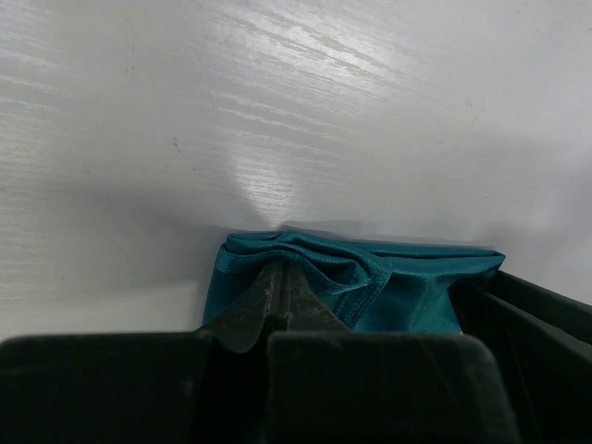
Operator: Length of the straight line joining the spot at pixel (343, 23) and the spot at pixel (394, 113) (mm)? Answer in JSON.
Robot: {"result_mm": 40}
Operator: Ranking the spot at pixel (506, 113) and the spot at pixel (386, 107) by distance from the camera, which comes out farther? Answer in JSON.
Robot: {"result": "spot at pixel (506, 113)"}
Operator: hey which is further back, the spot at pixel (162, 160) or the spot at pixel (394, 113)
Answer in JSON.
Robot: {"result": "spot at pixel (394, 113)"}
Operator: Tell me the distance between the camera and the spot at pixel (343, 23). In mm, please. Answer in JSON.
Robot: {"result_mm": 117}
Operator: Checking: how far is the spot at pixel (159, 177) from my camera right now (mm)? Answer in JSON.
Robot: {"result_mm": 118}
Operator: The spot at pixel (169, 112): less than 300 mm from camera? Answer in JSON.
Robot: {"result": true}
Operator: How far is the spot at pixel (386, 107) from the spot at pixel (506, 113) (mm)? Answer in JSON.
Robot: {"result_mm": 68}
